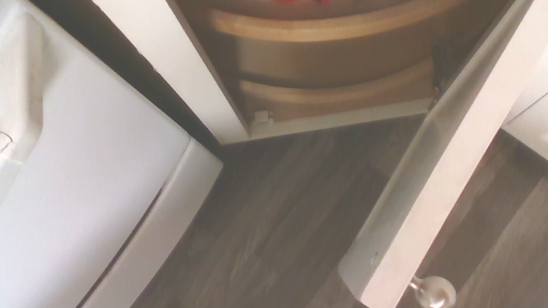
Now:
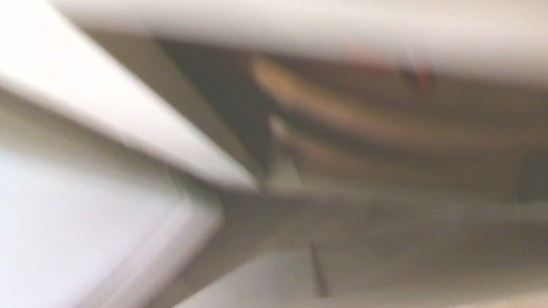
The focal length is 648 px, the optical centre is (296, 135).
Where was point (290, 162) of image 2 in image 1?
[265, 114]
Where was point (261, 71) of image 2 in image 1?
[219, 17]
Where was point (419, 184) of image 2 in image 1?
[366, 104]
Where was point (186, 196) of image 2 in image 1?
[192, 139]
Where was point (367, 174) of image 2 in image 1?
[324, 107]
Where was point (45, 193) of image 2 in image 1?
[108, 94]
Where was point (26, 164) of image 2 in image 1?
[97, 66]
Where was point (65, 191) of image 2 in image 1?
[118, 97]
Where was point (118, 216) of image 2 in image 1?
[150, 136]
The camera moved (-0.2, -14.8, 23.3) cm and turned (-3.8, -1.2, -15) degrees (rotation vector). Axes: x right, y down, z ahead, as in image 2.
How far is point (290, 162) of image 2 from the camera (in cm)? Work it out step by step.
Same point in image 1: (265, 114)
Lens distortion: small
Corrected for the turn = (265, 114) rotated by (3.8, 1.2, 15) degrees = (290, 66)
Disparity in y = 66 − 162 = -96 px
Pixels from centre = 66 − 135 = -69 px
Depth = (focal length × move down − pixels from centre × move ahead) ÷ disparity = (648 × (-14.8) − (-69) × 23.3) ÷ (-96) = (-9590.4 − (-1607.7)) ÷ (-96) = -7982.7 ÷ (-96) = 83.2 cm
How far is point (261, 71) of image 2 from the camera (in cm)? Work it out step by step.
Same point in image 1: (219, 17)
Lens distortion: small
Corrected for the turn = (219, 17) rotated by (3.8, 1.2, 15) degrees = (271, -42)
Disparity in y = -42 − 71 = -113 px
Pixels from centre = -42 − 135 = -177 px
Depth = (focal length × move down − pixels from centre × move ahead) ÷ disparity = (648 × (-14.8) − (-177) × 23.3) ÷ (-113) = (-9590.4 − (-4124.1)) ÷ (-113) = -5466.3 ÷ (-113) = 48.4 cm
